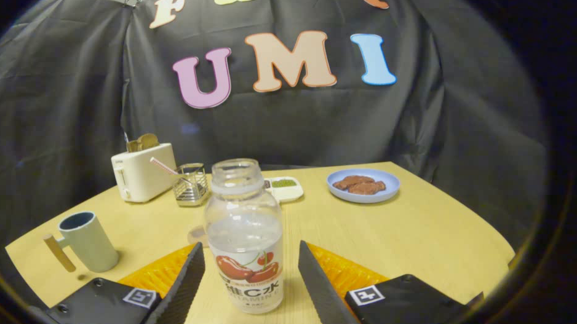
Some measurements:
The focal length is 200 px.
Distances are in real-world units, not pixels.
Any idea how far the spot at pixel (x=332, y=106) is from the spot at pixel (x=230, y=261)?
About 0.773 m apart.
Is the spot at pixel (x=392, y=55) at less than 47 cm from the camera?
No.
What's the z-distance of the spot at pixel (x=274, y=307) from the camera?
Depth: 0.160 m.
